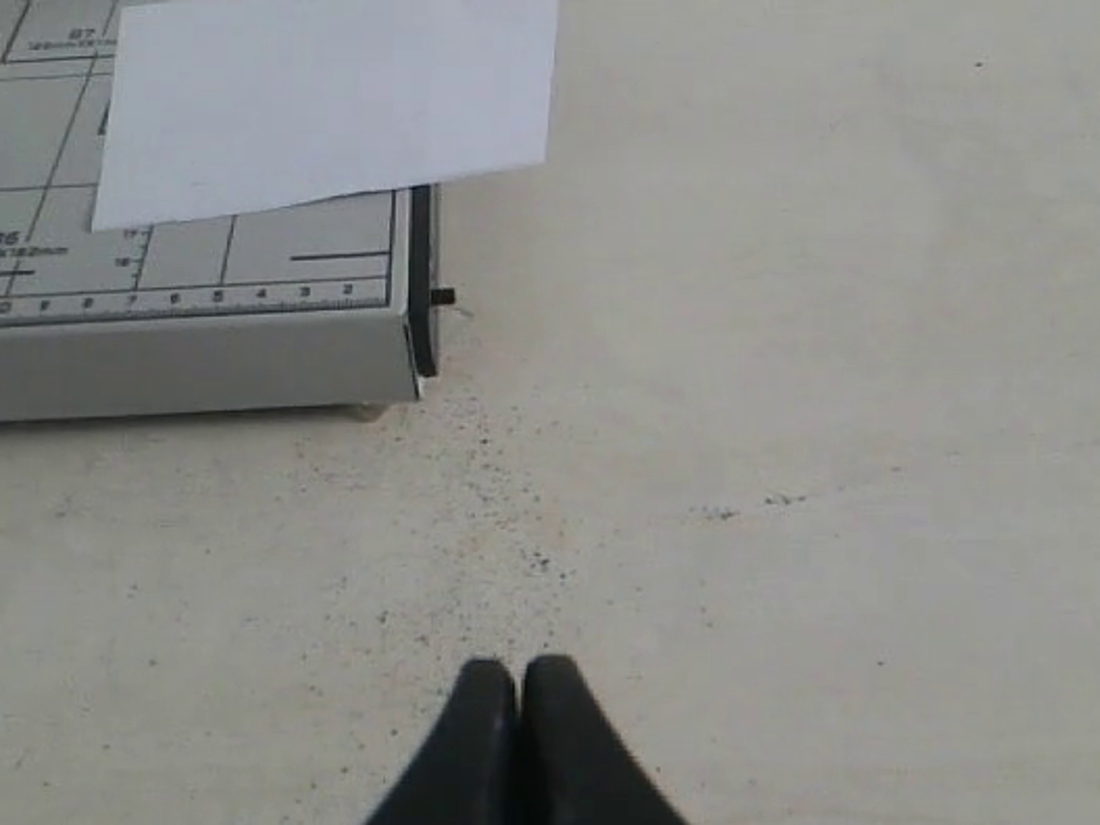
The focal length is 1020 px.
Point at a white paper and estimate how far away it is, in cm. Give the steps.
Pixel: (251, 105)
Edge pixels: (109, 114), (548, 114)
Size in pixels = 548 - 109 = 439 px
Physical size: about 12.1 cm
Depth = focal length * physical size / size in pixels = 1020 * 12.1 / 439 = 28.1 cm
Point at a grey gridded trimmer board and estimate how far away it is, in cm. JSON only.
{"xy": [1, 311], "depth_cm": 23.9}
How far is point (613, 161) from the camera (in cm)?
32.1
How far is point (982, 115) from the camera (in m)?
0.32
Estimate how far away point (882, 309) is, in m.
0.28
